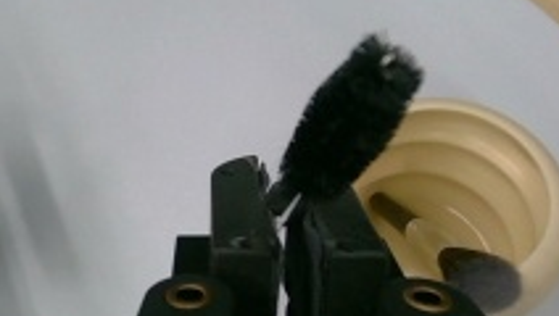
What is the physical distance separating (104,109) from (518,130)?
0.869 ft

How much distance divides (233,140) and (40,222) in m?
0.134

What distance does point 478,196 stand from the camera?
301 mm

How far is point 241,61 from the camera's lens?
403 millimetres

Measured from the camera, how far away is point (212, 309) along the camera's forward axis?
0.233 ft

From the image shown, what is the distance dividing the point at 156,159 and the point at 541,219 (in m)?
0.226

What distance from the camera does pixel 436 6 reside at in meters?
0.411

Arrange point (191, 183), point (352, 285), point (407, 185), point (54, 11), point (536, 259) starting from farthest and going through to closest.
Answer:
point (54, 11) → point (191, 183) → point (407, 185) → point (536, 259) → point (352, 285)

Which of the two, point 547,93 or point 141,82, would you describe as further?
point 141,82

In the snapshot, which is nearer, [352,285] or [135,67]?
[352,285]

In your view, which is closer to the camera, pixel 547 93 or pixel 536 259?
pixel 536 259

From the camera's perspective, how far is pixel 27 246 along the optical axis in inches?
13.63

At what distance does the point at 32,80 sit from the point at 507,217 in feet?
1.079

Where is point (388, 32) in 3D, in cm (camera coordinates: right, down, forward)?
(7.3, -8.6, 40.3)

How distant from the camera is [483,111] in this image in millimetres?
254

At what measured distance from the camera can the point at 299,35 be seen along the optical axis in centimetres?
40.9

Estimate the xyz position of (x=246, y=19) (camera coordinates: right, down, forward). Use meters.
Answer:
(-0.025, -0.101, 0.421)

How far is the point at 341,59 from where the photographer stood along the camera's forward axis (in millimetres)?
396

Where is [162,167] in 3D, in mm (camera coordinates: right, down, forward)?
(-76, 6, 366)

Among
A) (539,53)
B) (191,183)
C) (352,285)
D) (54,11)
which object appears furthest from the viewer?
(54,11)

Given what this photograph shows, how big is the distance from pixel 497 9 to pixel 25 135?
336mm

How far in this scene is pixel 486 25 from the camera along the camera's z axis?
0.399 m

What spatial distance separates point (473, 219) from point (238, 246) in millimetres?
255
